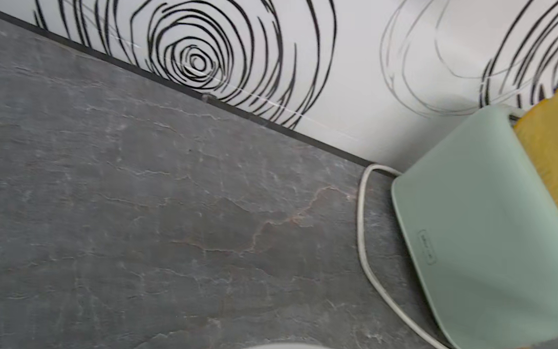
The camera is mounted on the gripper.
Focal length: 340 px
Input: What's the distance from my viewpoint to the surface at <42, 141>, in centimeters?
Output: That's 30.2 cm.
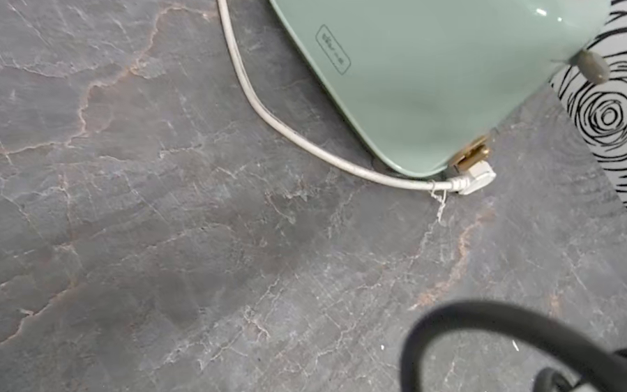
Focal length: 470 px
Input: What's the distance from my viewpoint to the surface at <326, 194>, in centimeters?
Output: That's 37.5 cm.
